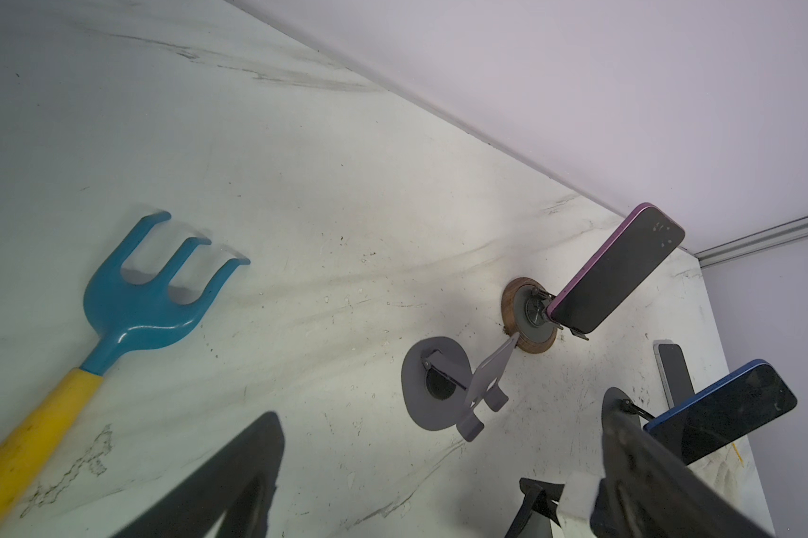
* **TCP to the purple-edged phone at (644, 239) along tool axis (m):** 0.22
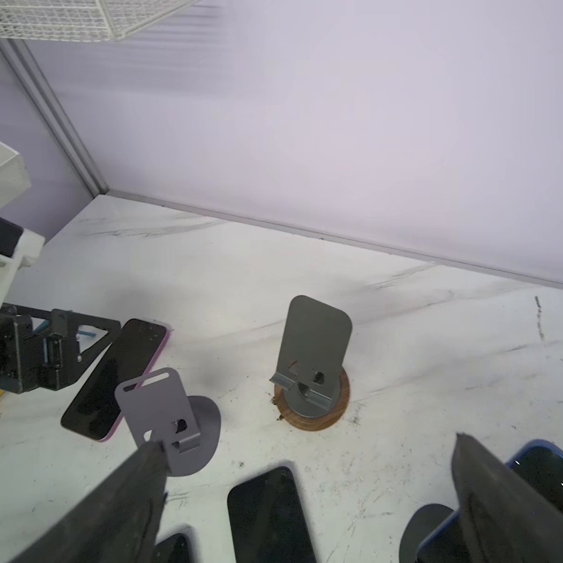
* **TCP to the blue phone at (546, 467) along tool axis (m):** 0.06
